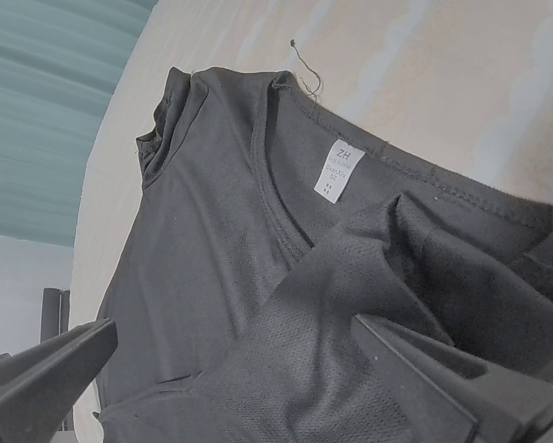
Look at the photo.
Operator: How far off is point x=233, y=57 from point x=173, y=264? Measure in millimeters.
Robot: Just about 230 millimeters.
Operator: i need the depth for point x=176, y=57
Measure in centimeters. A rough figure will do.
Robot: It's roughly 39 centimeters from the lens.
